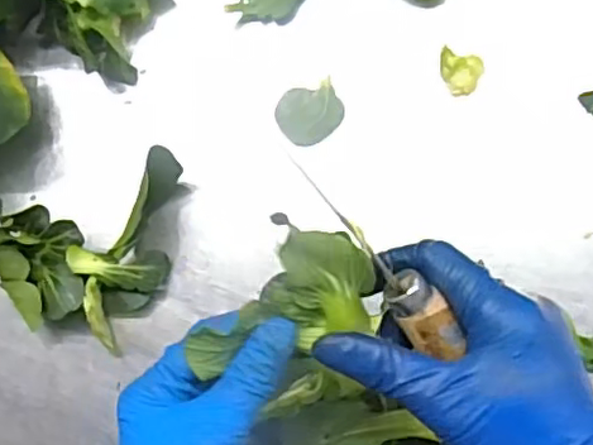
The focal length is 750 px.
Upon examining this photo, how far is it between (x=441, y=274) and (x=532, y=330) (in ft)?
0.131

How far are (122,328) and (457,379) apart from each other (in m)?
0.245

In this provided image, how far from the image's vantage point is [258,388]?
292 mm

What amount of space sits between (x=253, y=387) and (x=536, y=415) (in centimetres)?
10.7

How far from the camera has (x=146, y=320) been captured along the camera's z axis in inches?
18.04

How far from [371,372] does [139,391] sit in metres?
0.097

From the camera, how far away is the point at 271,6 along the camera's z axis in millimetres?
462

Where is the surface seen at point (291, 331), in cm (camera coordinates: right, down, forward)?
(-0.2, 4.4, 29.7)

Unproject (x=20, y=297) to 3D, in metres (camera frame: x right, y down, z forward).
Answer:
(-0.165, 0.045, 0.438)

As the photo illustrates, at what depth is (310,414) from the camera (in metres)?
0.408

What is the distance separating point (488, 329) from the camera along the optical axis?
0.279 m

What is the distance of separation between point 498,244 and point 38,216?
0.267m

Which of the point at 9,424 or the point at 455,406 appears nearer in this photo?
the point at 455,406

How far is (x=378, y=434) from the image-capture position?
40.0 cm

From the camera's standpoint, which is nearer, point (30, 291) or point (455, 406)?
point (455, 406)

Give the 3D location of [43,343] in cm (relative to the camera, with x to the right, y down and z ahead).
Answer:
(-15.7, 7.5, 45.5)

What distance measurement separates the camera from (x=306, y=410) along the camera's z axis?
1.342ft

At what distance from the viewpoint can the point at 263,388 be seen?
29.3 cm

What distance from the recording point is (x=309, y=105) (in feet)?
1.474

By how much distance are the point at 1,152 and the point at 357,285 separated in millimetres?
280
